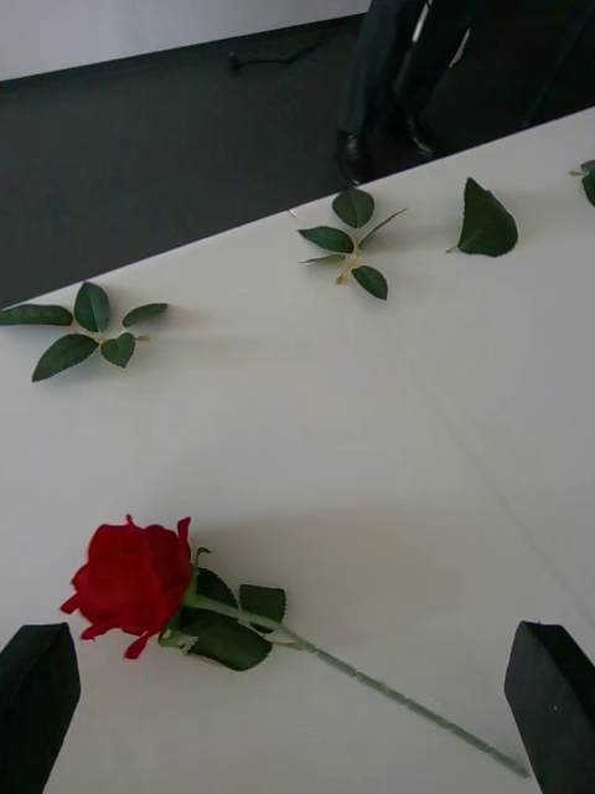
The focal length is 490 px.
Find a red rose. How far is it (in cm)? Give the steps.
Location: (129, 577)
Edges: (88, 558), (181, 598)
Size in the image = √((181 - 88)² + (598 - 558)²) = 101 px
Actual size ≈ 6.2 cm
Distance from the camera = focal length · actual size / size in the image = 490 · 6.2 / 101 = 30.1 cm
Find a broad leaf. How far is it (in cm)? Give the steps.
Location: (68, 351)
Edges: (37, 366), (93, 339)
Size in the image = √((93 - 37)² + (366 - 339)²) = 62 px
Actual size ≈ 4.8 cm
Distance from the camera = focal length · actual size / size in the image = 490 · 4.8 / 62 = 37.9 cm
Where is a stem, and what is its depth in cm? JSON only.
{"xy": [201, 602], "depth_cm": 31.6}
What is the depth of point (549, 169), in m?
0.578
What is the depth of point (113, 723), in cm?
30.0
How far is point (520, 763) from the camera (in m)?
0.312
